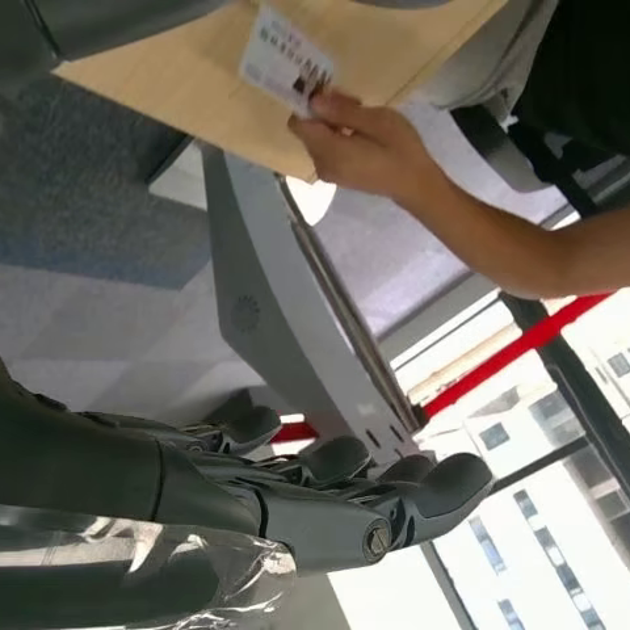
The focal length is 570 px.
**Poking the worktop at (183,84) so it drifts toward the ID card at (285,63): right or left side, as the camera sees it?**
left

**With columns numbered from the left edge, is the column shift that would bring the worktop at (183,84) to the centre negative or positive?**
positive

